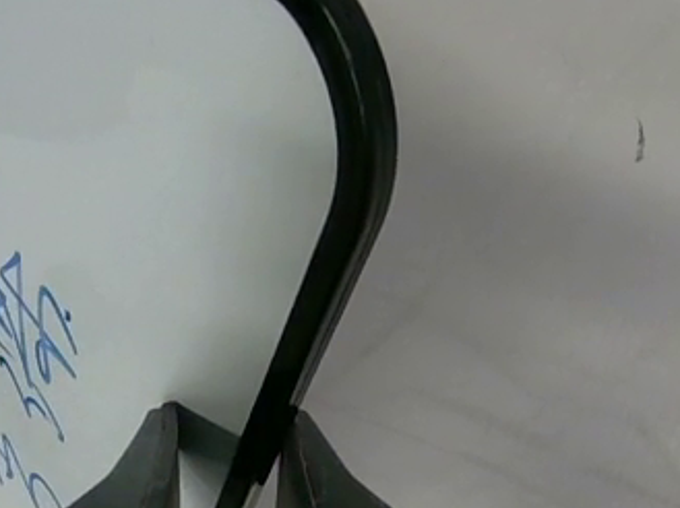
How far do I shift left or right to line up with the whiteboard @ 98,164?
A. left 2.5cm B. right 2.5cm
A. left 2.5cm
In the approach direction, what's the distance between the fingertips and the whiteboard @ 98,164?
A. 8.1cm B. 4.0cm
B. 4.0cm
